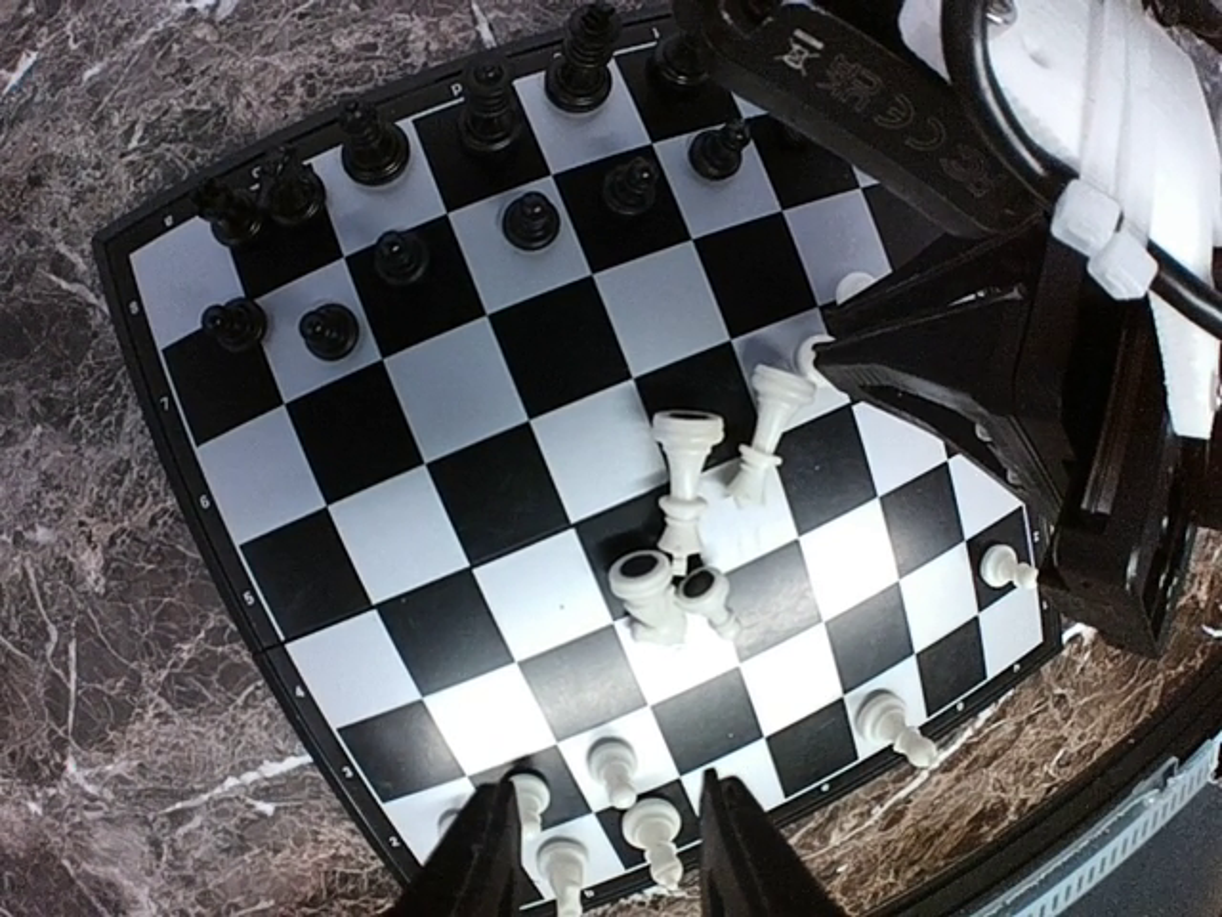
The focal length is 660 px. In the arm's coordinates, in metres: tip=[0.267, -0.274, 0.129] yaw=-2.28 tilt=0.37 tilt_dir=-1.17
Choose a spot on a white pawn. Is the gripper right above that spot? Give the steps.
White pawn: at (652, 822)
Going straight down, the gripper lands at: (549, 616)
Error right in the picture ≈ 0.030 m
Error up in the picture ≈ -0.073 m
Picture right, in the arm's axes = (cos(yaw), sin(yaw)) = (cos(-2.28), sin(-2.28)) = (-0.651, -0.759)
Picture up, in the arm's axes = (-sin(yaw), cos(yaw)) = (0.759, -0.651)
Move = error right * picture right + error up * picture up = 0.030 * (-0.651, -0.759) + (-0.073) * (0.759, -0.651) = (-0.075, 0.025) m
Target = tip + move = (0.267, -0.274) + (-0.075, 0.025) = (0.192, -0.249) m
Distance to move = sqrt((-0.075)^2 + 0.025^2) = 0.079 m
Lined up (within 0.02 m)? 0.079 >= 0.02, so no
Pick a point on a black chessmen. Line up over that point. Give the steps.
Black chessmen: at (375, 151)
Going straight down, the gripper lands at: (549, 616)
Error right in the picture ≈ -0.045 m
Error up in the picture ≈ 0.130 m
Picture right, in the arm's axes = (cos(yaw), sin(yaw)) = (cos(-2.28), sin(-2.28)) = (-0.651, -0.759)
Picture up, in the arm's axes = (-sin(yaw), cos(yaw)) = (0.759, -0.651)
Move = error right * picture right + error up * picture up = -0.045 * (-0.651, -0.759) + 0.130 * (0.759, -0.651) = (0.128, -0.050) m
Target = tip + move = (0.267, -0.274) + (0.128, -0.050) = (0.395, -0.324) m
Distance to move = sqrt(0.128^2 + (-0.050)^2) = 0.137 m
Lined up before moving (within 0.02 m)? 0.137 >= 0.02, so no
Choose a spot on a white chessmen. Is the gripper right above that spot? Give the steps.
White chessmen: at (783, 392)
Going straight down, the gripper lands at: (549, 616)
Error right in the picture ≈ 0.064 m
Error up in the picture ≈ 0.065 m
Picture right, in the arm's axes = (cos(yaw), sin(yaw)) = (cos(-2.28), sin(-2.28)) = (-0.651, -0.759)
Picture up, in the arm's axes = (-sin(yaw), cos(yaw)) = (0.759, -0.651)
Move = error right * picture right + error up * picture up = 0.064 * (-0.651, -0.759) + 0.065 * (0.759, -0.651) = (0.008, -0.091) m
Target = tip + move = (0.267, -0.274) + (0.008, -0.091) = (0.275, -0.365) m
Distance to move = sqrt(0.008^2 + (-0.091)^2) = 0.091 m
Lined up (within 0.02 m)? 0.091 >= 0.02, so no
